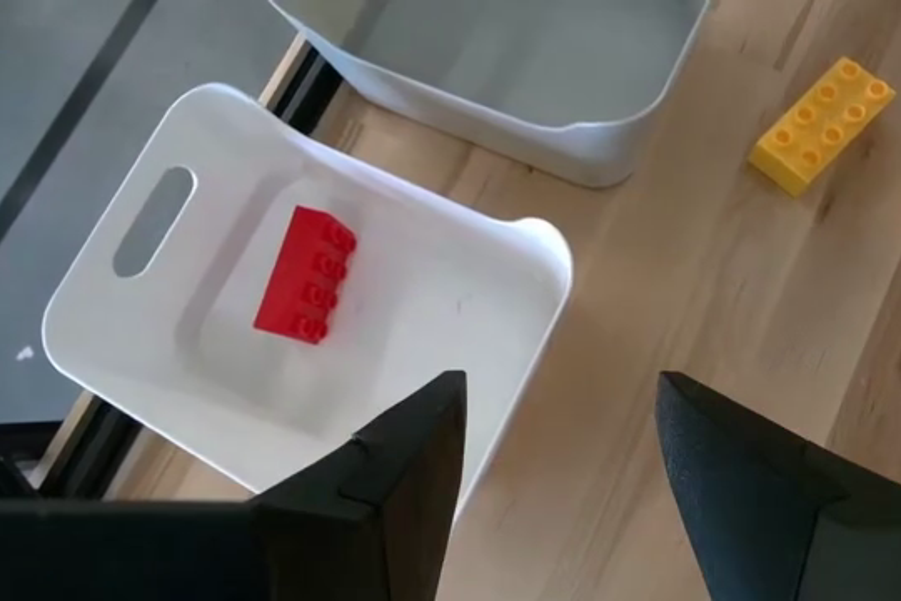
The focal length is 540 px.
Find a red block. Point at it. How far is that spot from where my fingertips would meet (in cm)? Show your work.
Where the fingertips would meet: at (571, 400), depth ≈ 11.0 cm
Red block: at (306, 274), depth ≈ 26.2 cm
Forward = object depth - fingertip depth = 26.2 - 11.0 = 15.2 cm
Right of the fingertips ≈ -11.5 cm
Down from the fingertips ≈ -3.4 cm
Straight-line distance = √(forward² + right² + down²) = √(15.2² + (-11.5)² + (-3.4)²) = 19.4 cm
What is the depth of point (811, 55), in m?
0.285
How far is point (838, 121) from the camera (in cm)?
25.6
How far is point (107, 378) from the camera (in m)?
0.231
